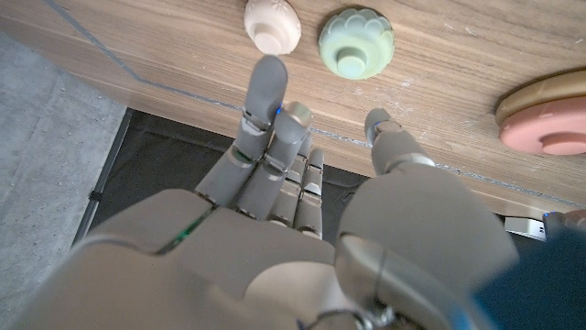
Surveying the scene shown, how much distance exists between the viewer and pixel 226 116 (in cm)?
47.2

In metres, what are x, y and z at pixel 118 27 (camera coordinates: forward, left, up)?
(0.258, 0.224, 0.169)

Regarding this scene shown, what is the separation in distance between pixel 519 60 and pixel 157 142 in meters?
0.778

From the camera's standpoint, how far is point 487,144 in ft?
0.953

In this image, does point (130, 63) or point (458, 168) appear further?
point (458, 168)

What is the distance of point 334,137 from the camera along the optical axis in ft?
1.374

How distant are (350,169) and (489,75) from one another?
45.1cm

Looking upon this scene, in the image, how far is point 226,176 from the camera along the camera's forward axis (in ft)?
0.316

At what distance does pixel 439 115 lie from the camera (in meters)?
0.255

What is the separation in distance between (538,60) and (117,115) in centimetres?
88.4

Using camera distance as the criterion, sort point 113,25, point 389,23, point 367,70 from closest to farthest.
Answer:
point 389,23, point 367,70, point 113,25

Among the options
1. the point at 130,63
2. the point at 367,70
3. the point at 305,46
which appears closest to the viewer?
the point at 367,70

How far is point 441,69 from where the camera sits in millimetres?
188

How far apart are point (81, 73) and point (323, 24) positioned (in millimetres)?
570

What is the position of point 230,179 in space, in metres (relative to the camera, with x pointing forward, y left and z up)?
(0.097, 0.031, -0.003)

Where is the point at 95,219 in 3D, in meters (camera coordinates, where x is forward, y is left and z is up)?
(0.610, 0.599, -0.131)

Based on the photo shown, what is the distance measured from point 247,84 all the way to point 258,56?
74 millimetres

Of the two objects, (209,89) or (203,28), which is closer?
(203,28)

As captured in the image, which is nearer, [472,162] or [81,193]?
[472,162]

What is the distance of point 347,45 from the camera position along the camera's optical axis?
166mm

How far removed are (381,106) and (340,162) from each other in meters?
0.329

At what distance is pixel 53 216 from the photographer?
1.741 feet

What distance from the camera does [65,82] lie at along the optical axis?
18.80 inches
